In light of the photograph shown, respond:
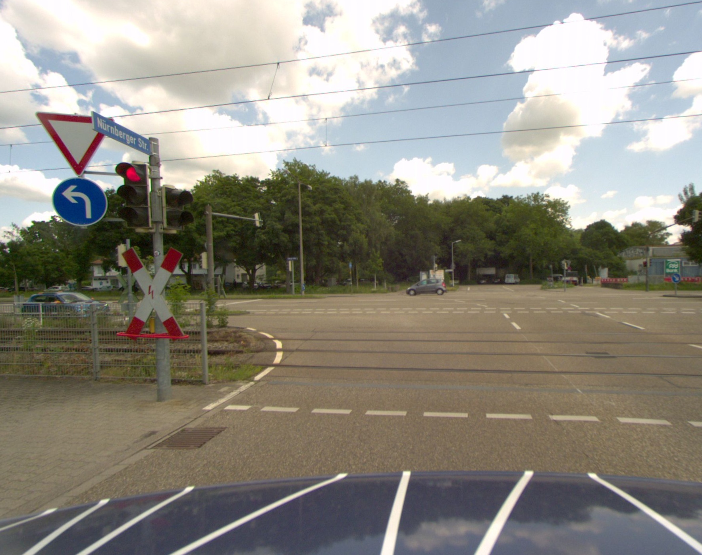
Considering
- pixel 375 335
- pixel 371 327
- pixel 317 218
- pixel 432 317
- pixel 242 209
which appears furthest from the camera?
pixel 242 209

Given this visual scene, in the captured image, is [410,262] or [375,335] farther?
[410,262]

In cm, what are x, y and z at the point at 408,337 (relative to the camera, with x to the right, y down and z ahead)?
(178, 179, 1059)

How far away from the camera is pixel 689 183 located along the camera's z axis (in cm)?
3157

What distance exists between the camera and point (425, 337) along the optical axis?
978 cm

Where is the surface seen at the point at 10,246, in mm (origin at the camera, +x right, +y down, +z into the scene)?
(-44352, -3981, 56230)

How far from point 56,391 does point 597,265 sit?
220ft

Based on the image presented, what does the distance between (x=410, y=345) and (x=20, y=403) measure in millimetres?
7220

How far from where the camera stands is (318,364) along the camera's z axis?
7.79 m

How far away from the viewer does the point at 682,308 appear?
13.5m

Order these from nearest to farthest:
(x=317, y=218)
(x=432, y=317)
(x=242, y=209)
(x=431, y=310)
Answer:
(x=432, y=317) → (x=431, y=310) → (x=317, y=218) → (x=242, y=209)

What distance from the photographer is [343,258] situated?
4983cm

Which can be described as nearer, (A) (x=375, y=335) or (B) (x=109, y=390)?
(B) (x=109, y=390)

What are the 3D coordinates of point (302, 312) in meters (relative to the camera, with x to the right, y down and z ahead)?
(-2.44, 1.93, 20.15)

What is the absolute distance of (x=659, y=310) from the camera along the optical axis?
13.1 meters

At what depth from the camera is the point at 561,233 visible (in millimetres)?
61156

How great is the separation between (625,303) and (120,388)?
19.9 metres

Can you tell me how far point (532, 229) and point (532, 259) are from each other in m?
14.0

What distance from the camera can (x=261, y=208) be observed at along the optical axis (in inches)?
1678

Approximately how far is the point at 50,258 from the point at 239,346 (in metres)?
95.2

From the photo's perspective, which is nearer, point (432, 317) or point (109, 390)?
point (109, 390)

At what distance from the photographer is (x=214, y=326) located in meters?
14.7

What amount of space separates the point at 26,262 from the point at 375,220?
186 feet
